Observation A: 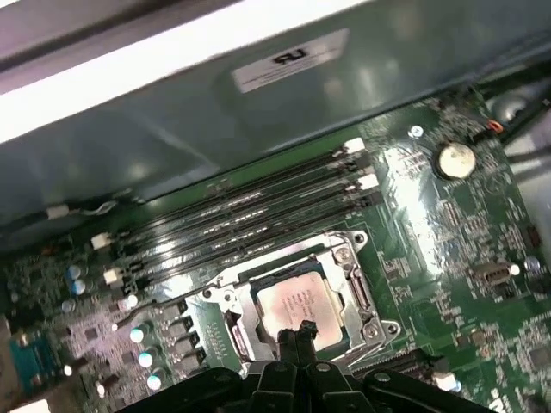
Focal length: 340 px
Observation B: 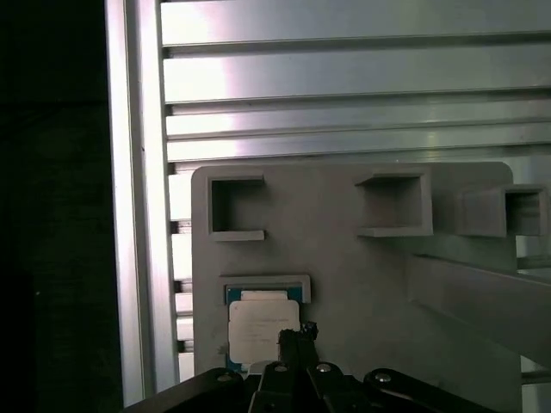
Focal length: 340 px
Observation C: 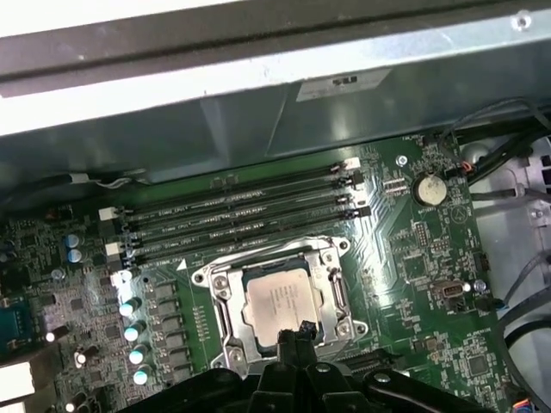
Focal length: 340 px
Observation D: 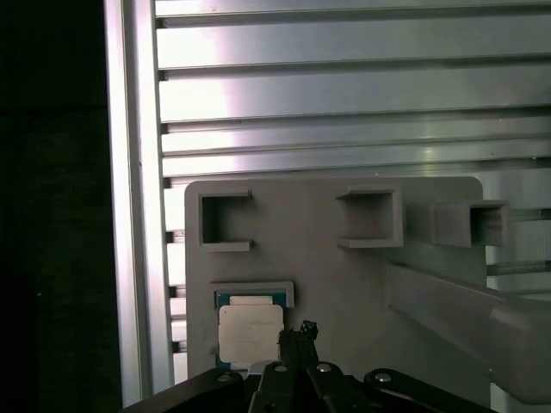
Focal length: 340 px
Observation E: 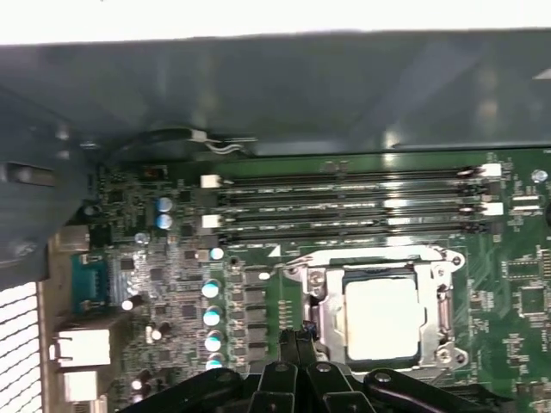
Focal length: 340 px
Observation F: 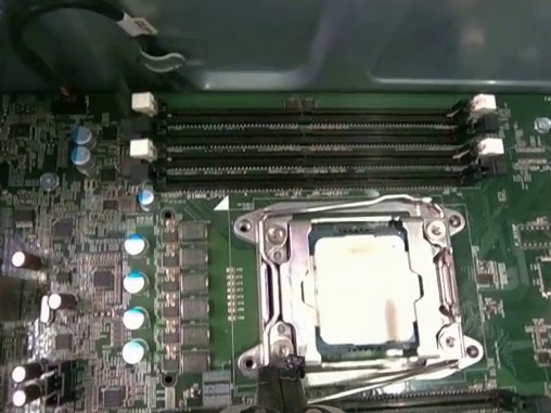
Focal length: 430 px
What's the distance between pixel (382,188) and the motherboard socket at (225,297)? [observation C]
12.5 centimetres
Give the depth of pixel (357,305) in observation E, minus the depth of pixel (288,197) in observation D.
-6.0 centimetres
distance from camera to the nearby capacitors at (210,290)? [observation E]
18.3 centimetres
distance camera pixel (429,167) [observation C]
23.4 centimetres
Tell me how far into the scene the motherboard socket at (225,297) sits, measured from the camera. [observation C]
21.4 centimetres
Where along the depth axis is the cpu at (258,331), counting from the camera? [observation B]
20.7 centimetres
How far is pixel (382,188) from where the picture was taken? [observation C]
23.0 centimetres
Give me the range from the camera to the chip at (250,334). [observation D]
22.6 centimetres
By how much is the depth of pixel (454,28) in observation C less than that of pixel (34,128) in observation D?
99.0 centimetres
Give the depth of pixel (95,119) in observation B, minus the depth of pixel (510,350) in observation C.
79.9 centimetres
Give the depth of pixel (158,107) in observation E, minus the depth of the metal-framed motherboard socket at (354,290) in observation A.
-8.7 centimetres
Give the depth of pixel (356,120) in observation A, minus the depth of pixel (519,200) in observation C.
-5.9 centimetres
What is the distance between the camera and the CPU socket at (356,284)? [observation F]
17.8 centimetres
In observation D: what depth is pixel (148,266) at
24.7 centimetres
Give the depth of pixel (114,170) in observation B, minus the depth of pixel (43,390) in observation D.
-82.9 centimetres
